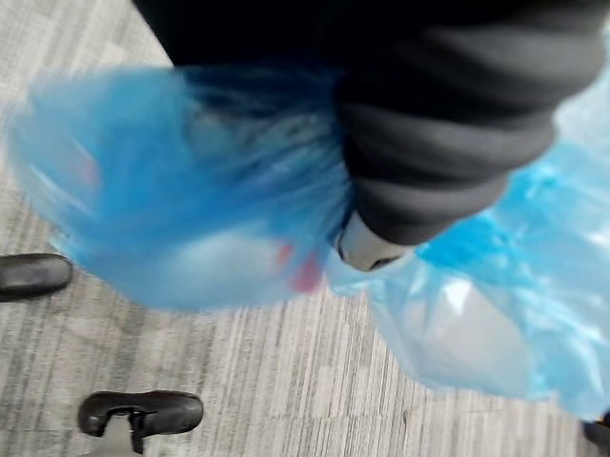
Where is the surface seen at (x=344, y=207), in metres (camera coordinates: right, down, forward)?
(0.010, -0.010, 0.098)

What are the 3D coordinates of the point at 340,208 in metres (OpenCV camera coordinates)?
(0.009, -0.010, 0.097)

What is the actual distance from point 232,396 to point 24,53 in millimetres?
704

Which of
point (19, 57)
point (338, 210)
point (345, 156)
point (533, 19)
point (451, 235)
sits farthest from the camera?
point (19, 57)

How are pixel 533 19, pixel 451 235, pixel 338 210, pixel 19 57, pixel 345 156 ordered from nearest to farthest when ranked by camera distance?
1. pixel 533 19
2. pixel 345 156
3. pixel 338 210
4. pixel 451 235
5. pixel 19 57

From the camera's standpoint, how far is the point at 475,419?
0.95 m

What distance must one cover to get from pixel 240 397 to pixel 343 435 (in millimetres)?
295

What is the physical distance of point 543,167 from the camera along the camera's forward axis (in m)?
0.12

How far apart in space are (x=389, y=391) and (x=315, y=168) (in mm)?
854

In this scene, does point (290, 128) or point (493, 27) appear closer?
point (493, 27)

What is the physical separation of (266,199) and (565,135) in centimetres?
12.1

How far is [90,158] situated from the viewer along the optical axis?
9.5cm

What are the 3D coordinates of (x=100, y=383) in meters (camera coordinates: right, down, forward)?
(-0.362, 0.246, 0.487)

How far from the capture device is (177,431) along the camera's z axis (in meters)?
0.53

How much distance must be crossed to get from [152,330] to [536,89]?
0.61 m

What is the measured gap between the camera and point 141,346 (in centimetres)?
51.7

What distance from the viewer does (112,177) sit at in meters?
0.10

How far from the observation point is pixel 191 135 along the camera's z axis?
86 mm

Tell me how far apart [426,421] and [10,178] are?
1097mm

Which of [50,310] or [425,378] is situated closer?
[425,378]

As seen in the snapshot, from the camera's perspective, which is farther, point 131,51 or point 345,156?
point 131,51

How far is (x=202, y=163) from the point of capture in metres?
0.09

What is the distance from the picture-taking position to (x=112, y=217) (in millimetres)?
99
